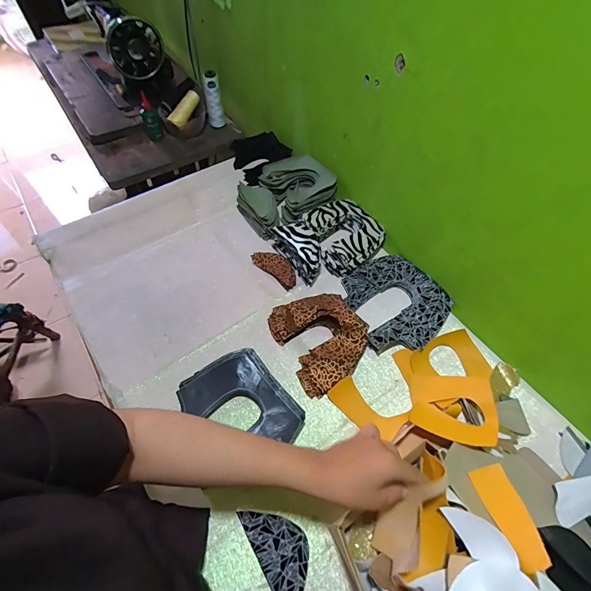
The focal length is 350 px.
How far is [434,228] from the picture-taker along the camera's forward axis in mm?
644

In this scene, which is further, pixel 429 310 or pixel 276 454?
pixel 429 310

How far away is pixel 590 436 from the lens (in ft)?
1.785

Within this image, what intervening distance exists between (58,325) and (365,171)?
1451 millimetres

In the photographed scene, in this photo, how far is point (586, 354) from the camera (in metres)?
0.485

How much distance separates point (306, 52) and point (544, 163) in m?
0.534

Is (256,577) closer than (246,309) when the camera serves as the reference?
Yes

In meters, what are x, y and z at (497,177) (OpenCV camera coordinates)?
(0.284, -0.167, 0.490)

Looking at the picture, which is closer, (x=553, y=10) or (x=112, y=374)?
(x=553, y=10)

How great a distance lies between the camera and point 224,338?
0.638m

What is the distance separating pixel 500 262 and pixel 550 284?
0.254 ft

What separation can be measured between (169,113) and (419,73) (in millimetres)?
688

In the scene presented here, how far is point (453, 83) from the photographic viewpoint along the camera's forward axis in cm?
48.6

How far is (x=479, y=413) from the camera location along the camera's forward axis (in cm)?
55.1

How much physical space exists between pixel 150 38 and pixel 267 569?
119.8 cm

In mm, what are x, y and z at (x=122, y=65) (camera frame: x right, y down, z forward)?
(-454, -605, 915)

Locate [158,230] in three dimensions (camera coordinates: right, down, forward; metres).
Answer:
(-0.306, -0.146, 0.780)

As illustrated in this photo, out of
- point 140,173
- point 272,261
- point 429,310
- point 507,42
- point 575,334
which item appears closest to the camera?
point 507,42

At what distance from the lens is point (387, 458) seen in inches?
14.44

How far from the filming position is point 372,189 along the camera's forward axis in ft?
2.420

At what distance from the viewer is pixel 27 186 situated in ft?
7.403

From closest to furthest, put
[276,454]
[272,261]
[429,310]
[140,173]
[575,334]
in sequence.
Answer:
[276,454], [575,334], [429,310], [272,261], [140,173]

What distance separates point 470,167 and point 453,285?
226mm
